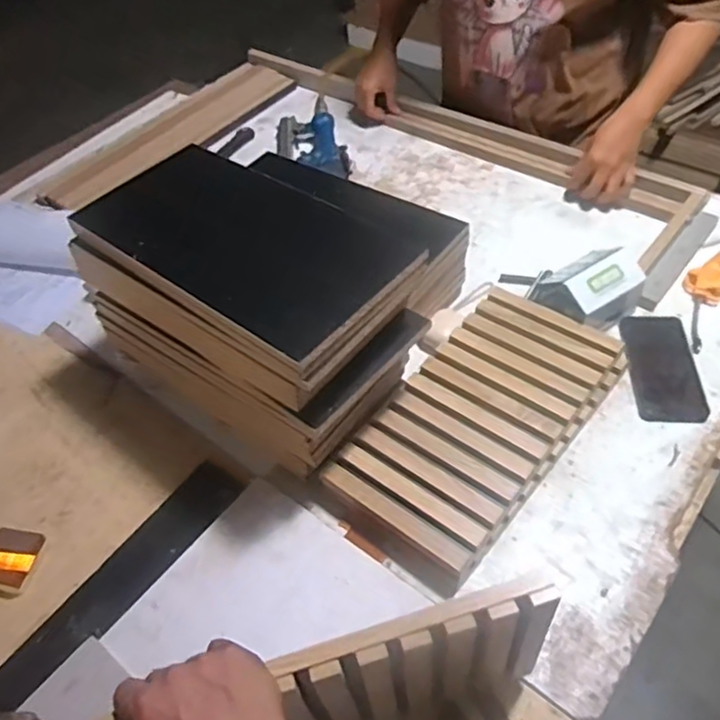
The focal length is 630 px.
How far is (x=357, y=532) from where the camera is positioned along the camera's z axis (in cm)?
67.7

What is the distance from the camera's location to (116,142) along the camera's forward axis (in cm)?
123.4

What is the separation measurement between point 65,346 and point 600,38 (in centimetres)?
98.2

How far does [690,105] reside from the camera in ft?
5.504

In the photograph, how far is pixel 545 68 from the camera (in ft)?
3.435

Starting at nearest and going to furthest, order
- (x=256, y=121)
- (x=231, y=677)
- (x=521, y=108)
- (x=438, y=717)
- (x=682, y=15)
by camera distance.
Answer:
(x=231, y=677), (x=438, y=717), (x=682, y=15), (x=521, y=108), (x=256, y=121)

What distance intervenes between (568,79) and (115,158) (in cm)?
84.0

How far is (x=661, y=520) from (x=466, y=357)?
0.922ft

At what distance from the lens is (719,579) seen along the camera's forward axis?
53.99 inches

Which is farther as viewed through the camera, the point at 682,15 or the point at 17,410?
the point at 682,15

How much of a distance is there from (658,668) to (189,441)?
111.4cm

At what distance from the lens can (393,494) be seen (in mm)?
677

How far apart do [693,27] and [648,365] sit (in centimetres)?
55.1

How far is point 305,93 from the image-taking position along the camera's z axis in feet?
4.270

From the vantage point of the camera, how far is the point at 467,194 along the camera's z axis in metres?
1.056

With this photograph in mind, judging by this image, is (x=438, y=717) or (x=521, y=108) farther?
(x=521, y=108)

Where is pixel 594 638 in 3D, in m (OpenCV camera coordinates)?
(0.222, 0.263, 0.596)

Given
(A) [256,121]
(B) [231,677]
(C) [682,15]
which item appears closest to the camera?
(B) [231,677]

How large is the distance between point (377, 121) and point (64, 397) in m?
0.752

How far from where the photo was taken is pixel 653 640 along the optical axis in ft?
4.354

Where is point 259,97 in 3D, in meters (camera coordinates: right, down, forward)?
(-0.209, -0.548, 1.315)

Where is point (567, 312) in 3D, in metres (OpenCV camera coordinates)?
(0.271, -0.061, 0.822)

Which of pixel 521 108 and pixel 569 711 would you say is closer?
pixel 569 711
